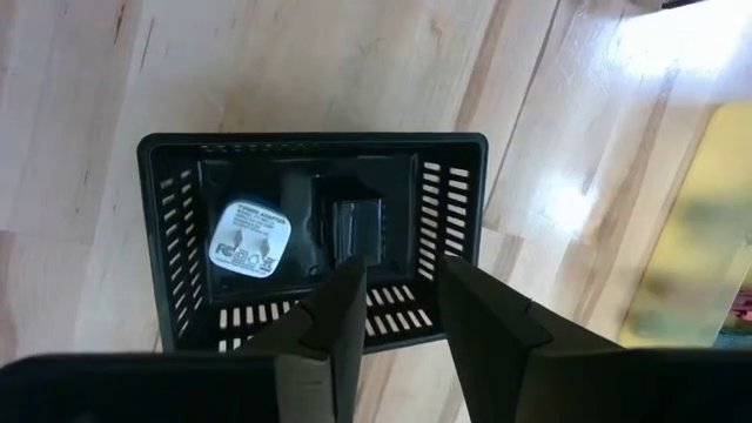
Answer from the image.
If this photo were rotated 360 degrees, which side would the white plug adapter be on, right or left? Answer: left
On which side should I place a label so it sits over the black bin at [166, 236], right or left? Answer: left
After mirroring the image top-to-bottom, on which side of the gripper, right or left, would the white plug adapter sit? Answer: left
